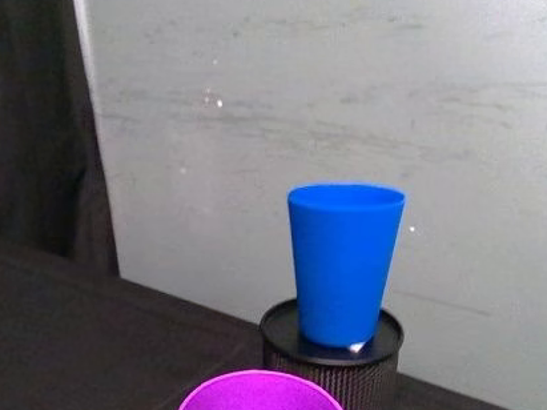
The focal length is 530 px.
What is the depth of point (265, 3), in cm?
71.0
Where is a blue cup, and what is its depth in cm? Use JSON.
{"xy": [345, 225], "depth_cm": 26.3}
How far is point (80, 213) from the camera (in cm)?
103.1
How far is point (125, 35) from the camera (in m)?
0.901
